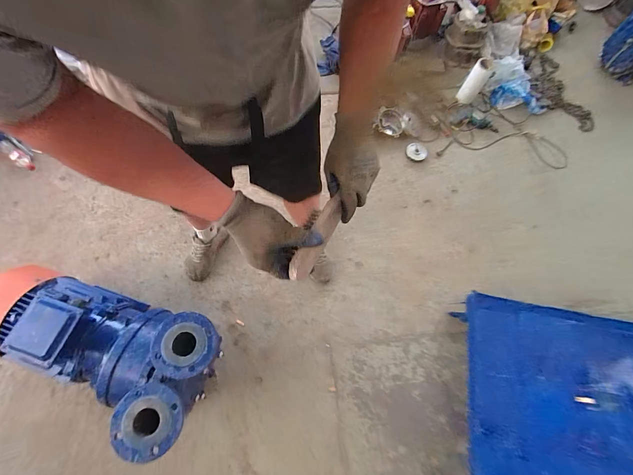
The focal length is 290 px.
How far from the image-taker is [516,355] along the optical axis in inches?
41.31

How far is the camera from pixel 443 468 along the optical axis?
42.46 inches

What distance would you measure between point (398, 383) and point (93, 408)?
118.2 cm

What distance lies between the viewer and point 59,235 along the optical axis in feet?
4.34

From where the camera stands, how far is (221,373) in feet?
3.83

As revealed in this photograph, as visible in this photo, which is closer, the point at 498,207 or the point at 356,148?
the point at 356,148

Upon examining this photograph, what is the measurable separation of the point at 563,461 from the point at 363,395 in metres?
0.65

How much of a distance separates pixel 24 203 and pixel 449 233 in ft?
6.59

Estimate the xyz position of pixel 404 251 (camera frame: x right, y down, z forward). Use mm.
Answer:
(418, 66, 1390)

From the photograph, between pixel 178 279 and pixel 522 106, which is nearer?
pixel 178 279

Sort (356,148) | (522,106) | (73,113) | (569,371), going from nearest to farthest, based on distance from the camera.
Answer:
(73,113) < (356,148) < (569,371) < (522,106)

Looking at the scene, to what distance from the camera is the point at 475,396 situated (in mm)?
1011

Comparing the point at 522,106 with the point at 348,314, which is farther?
the point at 522,106

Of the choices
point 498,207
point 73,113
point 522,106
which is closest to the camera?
point 73,113

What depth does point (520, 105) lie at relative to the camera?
1785 millimetres

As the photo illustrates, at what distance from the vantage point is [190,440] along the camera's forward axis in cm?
109.7

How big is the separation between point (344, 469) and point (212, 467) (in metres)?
0.48

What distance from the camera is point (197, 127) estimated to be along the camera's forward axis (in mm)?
555

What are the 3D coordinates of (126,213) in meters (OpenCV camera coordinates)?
(-0.899, -0.112, 1.382)

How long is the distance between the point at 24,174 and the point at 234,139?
1462 millimetres

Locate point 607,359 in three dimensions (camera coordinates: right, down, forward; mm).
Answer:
(1048, 440, 1050)

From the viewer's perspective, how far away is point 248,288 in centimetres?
128.2

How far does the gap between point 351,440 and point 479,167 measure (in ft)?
4.92
